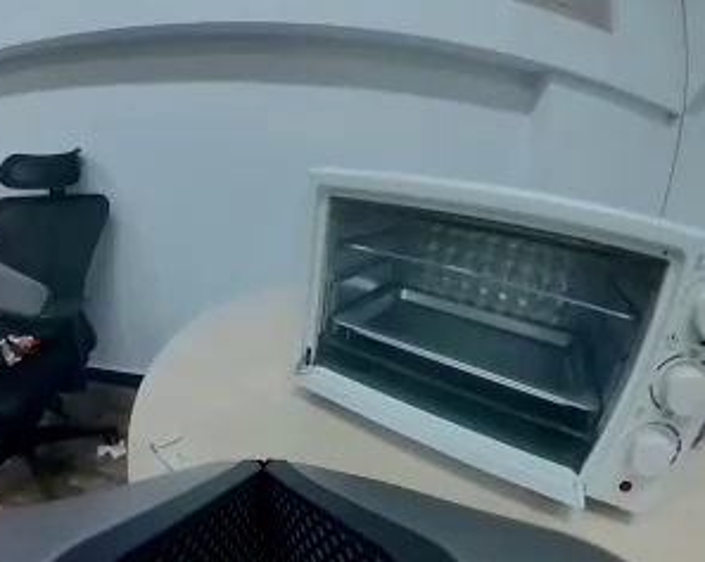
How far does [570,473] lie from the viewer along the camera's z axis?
0.31 m

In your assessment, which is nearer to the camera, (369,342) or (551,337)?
(369,342)

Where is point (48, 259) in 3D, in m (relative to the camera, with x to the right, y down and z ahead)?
(-1.050, -0.084, 0.971)

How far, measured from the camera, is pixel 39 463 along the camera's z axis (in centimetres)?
85.5

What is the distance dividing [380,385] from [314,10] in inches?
42.58

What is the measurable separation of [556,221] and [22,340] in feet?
4.38

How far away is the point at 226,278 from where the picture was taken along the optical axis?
1.29m

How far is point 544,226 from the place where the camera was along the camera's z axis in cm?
29.3

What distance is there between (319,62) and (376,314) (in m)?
1.01

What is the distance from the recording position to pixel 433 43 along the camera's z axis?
1.06m

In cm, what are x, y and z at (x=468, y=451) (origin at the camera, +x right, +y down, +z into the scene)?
(12.1, 16.7, 34.1)

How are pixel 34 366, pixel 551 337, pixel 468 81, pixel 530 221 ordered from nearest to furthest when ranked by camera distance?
1. pixel 530 221
2. pixel 551 337
3. pixel 34 366
4. pixel 468 81

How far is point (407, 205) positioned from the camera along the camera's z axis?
34.8 cm

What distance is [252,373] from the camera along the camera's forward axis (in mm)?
467

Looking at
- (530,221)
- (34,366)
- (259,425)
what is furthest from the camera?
(34,366)

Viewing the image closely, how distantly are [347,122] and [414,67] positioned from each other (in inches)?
12.02

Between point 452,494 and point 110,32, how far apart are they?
1446 millimetres

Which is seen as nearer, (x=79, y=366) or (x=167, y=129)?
(x=79, y=366)

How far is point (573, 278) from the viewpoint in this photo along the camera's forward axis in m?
0.34

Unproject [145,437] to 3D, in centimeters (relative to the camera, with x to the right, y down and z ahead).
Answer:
(-20.7, 16.5, 31.0)

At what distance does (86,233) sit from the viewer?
40.99 inches

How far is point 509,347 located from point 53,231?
1.40 meters

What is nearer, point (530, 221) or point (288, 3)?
point (530, 221)
